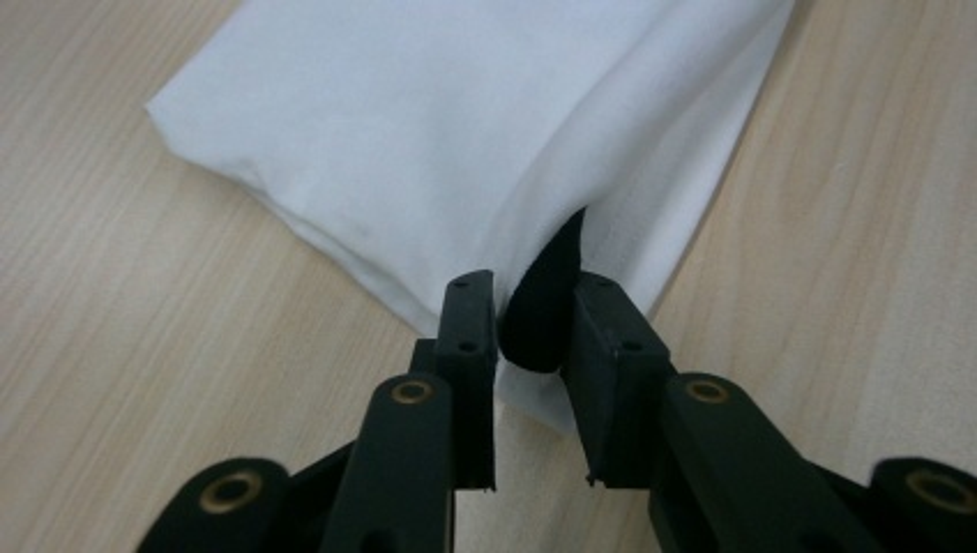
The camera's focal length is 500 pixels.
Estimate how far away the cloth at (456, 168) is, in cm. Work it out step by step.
Actual size ≈ 16.4 cm
Endpoints: (206, 168), (722, 168)
Apparent size = 722 − 206 = 516 px
Depth = focal length × actual size / apparent size = 500 × 16.4 / 516 = 15.9 cm
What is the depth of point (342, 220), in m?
0.151
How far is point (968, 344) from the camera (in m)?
0.106
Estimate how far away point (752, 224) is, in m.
0.125
